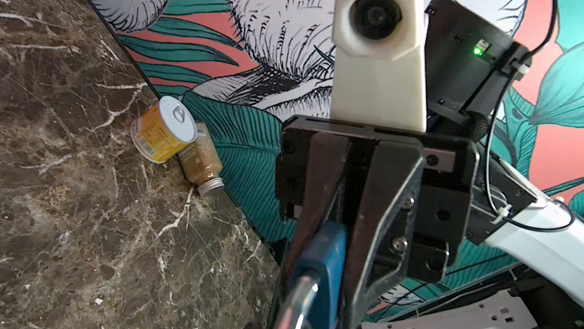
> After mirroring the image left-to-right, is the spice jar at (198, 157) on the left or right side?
right
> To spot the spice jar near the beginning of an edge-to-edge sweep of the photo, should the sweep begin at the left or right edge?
left
